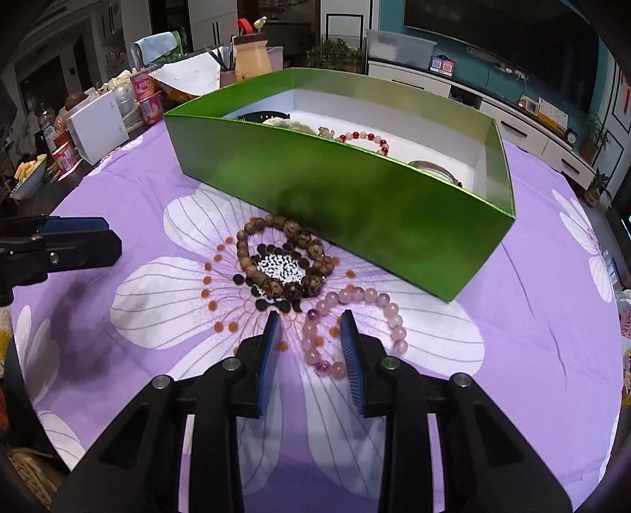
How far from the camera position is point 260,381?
73 mm

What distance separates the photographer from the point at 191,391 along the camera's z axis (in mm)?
65

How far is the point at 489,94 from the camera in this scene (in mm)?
1044

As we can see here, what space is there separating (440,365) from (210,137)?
0.213m

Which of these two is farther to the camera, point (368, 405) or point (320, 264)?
point (320, 264)

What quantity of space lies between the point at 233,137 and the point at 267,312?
0.371ft

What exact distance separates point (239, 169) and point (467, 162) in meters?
0.253

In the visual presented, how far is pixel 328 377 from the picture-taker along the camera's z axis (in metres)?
0.111

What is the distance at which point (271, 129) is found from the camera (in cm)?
11.8

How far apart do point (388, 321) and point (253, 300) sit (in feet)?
0.258

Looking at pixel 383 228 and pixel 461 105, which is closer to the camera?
pixel 383 228

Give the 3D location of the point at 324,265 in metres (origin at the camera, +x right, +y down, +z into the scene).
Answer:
(0.007, 0.005, 0.144)

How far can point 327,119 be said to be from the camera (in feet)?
0.968

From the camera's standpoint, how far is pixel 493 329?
120 mm

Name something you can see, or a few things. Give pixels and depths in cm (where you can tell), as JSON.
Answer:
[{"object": "brown bead bracelet", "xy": [276, 257]}, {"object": "pink bead bracelet", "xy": [345, 296]}, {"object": "green box", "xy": [355, 205], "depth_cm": 12.6}]

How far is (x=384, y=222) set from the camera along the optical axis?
0.401ft

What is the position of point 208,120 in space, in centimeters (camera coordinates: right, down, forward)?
(-7.3, -9.6, 14.0)

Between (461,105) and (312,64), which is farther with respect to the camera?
(312,64)
